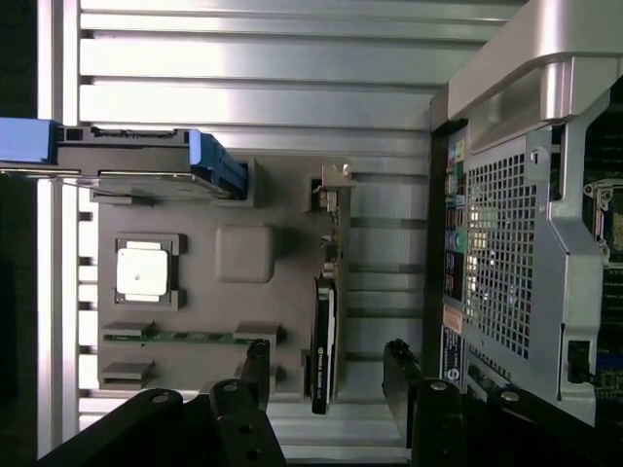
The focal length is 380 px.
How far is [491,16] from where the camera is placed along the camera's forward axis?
13.07 inches

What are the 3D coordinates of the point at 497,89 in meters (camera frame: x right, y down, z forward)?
(0.106, -0.084, 0.216)

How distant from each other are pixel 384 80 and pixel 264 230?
213mm

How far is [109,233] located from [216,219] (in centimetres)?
9.4

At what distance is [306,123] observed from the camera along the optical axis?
0.335m

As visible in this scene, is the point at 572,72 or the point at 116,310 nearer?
the point at 572,72

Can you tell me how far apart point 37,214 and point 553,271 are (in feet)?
1.292

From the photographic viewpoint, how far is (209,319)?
1.098 ft

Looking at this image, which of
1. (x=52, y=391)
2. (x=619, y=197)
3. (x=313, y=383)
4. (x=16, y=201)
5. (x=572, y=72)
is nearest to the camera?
(x=572, y=72)

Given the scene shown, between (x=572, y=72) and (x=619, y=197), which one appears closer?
(x=572, y=72)

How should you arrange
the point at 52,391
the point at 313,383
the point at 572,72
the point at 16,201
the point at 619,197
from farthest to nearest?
the point at 16,201 > the point at 52,391 > the point at 619,197 > the point at 313,383 > the point at 572,72

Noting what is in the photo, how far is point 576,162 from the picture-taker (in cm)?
18.4

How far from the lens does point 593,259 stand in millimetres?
170

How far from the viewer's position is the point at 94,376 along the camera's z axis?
0.343 metres

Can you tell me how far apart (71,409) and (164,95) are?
0.294 m

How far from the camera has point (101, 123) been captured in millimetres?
337

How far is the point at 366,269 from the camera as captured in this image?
13.40 inches

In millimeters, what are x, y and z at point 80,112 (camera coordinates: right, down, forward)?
(-204, -111, 336)

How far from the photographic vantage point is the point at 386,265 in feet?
1.116

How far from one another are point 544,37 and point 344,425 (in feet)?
1.054

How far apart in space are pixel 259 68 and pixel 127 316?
24.5 cm

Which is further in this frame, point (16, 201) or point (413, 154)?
point (16, 201)

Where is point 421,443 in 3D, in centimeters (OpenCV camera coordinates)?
(2.2, 4.2, 7.7)
